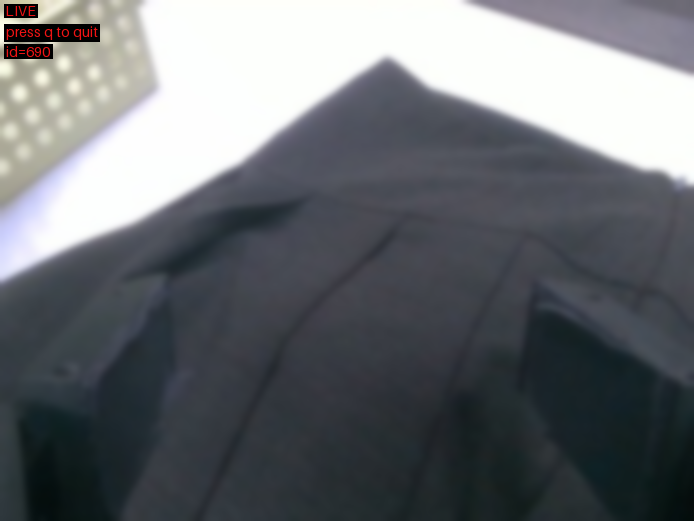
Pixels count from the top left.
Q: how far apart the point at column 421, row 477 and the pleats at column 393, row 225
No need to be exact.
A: 109 millimeters
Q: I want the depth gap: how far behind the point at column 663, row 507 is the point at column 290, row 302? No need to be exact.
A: 140 millimeters
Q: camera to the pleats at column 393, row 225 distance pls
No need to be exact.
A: 242 millimeters
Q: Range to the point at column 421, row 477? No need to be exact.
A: 174 millimeters
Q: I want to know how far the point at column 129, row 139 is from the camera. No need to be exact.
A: 329 millimeters
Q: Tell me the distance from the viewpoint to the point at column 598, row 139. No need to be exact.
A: 333 millimeters
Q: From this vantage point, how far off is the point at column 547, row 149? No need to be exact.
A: 284 millimeters
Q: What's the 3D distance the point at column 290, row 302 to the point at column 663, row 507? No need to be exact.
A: 155 millimeters
